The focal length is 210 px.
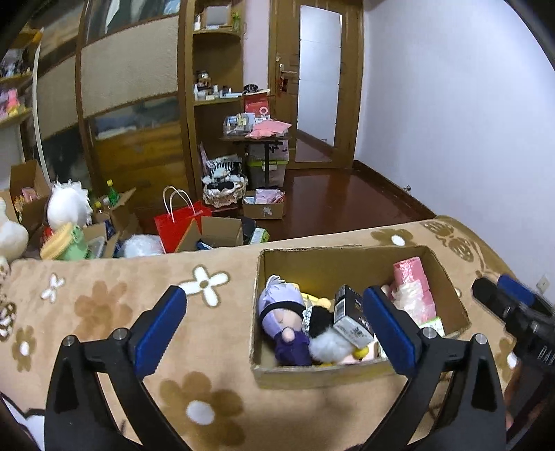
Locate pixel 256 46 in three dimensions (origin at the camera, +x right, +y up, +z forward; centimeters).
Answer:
(-14.5, 144.2, 125.4)

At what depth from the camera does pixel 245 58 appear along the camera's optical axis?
1292mm

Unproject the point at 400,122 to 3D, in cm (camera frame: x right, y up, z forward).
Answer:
(103.3, 85.6, 139.2)

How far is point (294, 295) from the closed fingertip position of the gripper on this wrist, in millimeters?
95

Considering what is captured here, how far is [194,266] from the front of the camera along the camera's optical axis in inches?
14.98

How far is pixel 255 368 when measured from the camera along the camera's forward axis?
0.144 metres

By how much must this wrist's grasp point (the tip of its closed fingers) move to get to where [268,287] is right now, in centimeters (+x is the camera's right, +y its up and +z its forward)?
(-0.6, -2.6, 7.9)

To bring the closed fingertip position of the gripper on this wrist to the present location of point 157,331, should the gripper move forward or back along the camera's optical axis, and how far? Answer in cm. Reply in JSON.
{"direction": "back", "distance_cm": 5.9}

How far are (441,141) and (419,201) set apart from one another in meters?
0.517

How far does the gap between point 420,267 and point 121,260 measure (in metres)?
0.549

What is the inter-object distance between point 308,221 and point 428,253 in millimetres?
1106

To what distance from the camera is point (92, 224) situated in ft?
2.431

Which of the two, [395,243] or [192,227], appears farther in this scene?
[192,227]

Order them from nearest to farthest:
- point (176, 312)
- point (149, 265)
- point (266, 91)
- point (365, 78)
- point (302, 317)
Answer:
point (176, 312) → point (302, 317) → point (149, 265) → point (266, 91) → point (365, 78)

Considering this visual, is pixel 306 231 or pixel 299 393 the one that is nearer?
pixel 299 393

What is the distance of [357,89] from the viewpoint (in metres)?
1.649

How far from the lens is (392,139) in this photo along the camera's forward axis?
5.046 ft

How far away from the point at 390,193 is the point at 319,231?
3.034 ft

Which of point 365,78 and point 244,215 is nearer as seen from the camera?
point 244,215

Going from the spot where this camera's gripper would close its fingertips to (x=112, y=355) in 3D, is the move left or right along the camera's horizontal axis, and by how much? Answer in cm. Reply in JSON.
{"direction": "left", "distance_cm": 5.7}

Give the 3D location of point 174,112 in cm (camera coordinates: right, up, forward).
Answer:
(-57.7, 66.4, 101.5)

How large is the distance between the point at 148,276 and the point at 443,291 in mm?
482

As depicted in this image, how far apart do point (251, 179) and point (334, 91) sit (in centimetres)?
118.7

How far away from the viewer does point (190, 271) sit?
370 millimetres

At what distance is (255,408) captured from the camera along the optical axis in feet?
0.608

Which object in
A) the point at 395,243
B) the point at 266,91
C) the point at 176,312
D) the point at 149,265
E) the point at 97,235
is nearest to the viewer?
the point at 176,312

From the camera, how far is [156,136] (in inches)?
41.98
